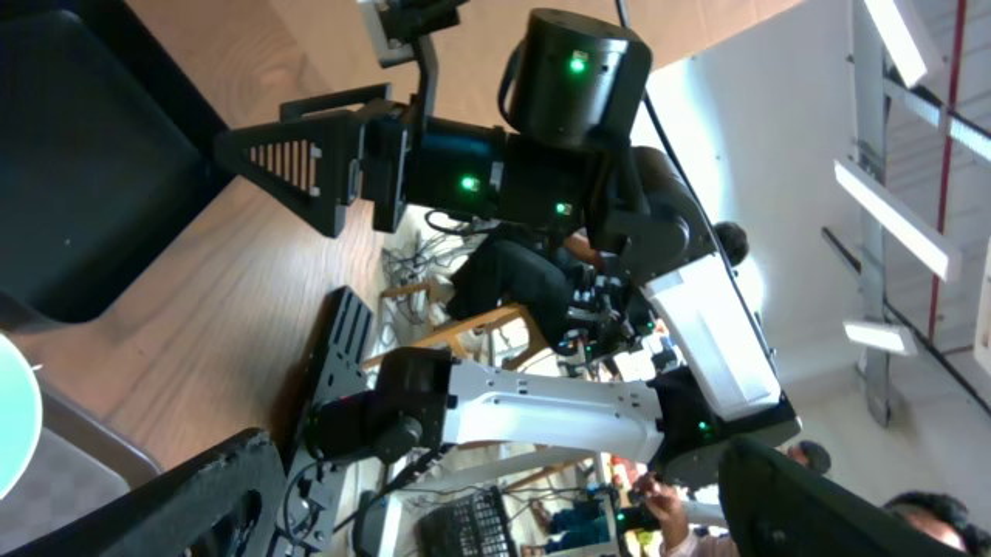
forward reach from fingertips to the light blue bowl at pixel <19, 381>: 14.5 centimetres
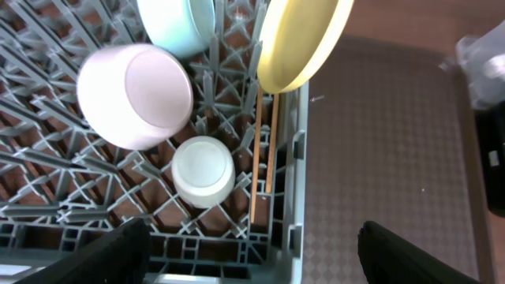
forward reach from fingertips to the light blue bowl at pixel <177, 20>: 23.2 centimetres
